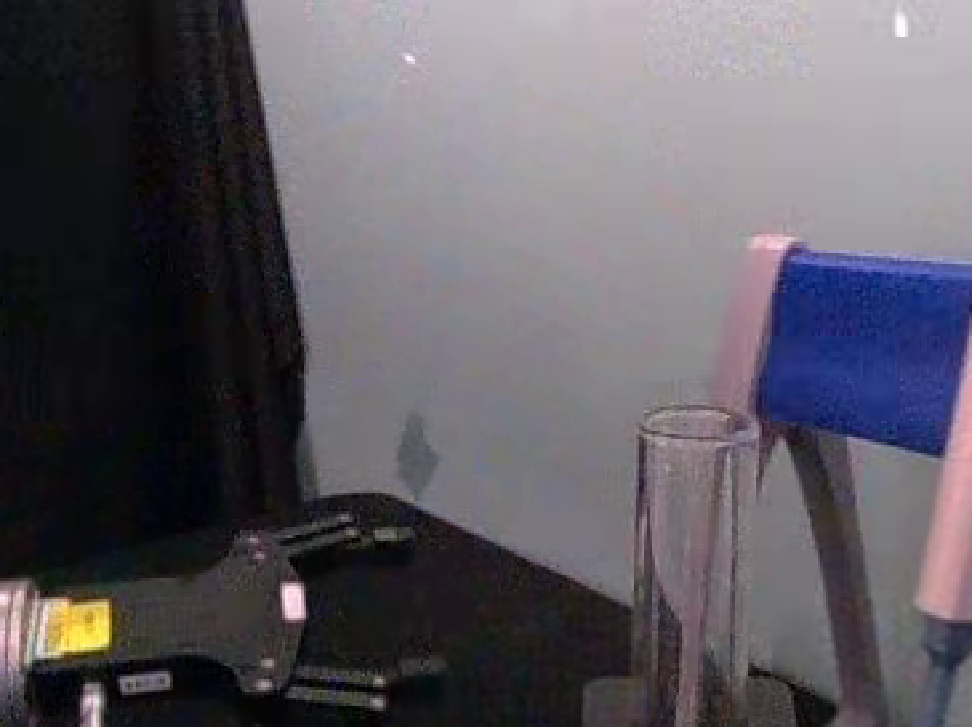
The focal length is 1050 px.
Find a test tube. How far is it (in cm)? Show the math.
Position in the image: (693, 446)
Opposite edges: (636, 663), (747, 667)
Size in the image = √((747 − 636)² + (667 − 663)²) = 111 px
Real size ≈ 1.5 cm
Depth = focal length × real size / size in the image = 1050 × 1.5 / 111 = 14.2 cm
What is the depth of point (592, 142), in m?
0.660
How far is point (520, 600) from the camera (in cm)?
72.8
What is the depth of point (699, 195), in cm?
60.3
